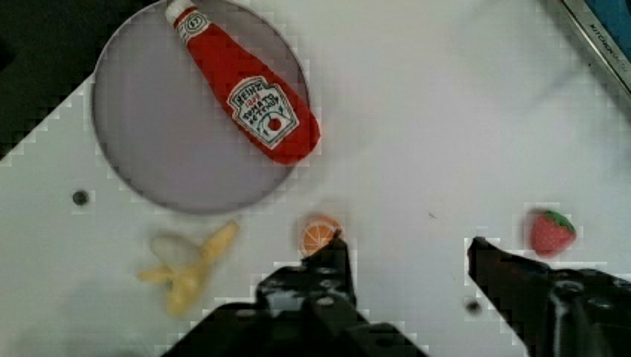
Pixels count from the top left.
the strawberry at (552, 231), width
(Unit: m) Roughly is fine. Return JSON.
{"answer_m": 0.05}

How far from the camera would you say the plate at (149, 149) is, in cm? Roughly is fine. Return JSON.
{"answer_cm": 53}

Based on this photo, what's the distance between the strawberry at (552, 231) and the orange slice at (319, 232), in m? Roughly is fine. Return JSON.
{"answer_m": 0.27}

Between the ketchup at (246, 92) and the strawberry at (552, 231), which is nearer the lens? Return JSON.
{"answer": "ketchup"}

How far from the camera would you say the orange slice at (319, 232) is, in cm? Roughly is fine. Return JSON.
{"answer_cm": 55}

